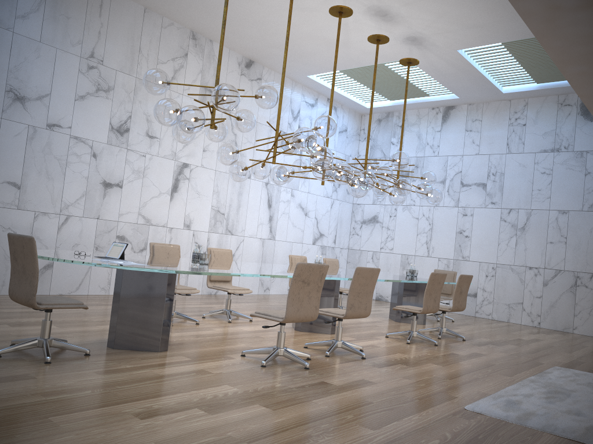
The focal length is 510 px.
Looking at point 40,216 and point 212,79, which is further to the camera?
point 212,79

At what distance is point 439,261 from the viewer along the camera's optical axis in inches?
487

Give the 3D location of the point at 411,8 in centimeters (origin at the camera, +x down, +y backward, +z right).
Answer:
(-331, -794, 178)

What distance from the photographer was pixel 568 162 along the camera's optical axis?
1078cm

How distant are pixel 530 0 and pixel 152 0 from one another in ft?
24.5

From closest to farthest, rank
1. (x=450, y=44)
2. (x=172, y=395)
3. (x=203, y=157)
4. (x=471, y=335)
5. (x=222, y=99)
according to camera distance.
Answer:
(x=172, y=395) → (x=222, y=99) → (x=471, y=335) → (x=450, y=44) → (x=203, y=157)

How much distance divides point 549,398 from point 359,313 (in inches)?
78.0

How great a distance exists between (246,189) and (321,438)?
825 cm

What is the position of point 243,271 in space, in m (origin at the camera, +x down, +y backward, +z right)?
(0.49, -5.09, -0.53)

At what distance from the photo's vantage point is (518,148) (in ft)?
37.6

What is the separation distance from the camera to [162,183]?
30.7 feet

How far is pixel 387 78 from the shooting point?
11.5 meters

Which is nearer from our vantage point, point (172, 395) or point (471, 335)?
point (172, 395)

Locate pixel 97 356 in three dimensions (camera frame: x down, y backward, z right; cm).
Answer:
(117, -445, -172)

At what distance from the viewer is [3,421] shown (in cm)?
283

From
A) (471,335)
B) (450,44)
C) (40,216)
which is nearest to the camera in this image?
(40,216)

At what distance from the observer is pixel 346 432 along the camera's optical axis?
324 cm

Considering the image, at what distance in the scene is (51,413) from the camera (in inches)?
119

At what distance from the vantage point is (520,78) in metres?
10.7

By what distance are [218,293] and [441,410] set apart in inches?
280

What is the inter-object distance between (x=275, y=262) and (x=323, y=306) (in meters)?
4.89

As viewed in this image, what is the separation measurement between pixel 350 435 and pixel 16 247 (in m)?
3.03

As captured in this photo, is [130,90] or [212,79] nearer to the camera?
[130,90]
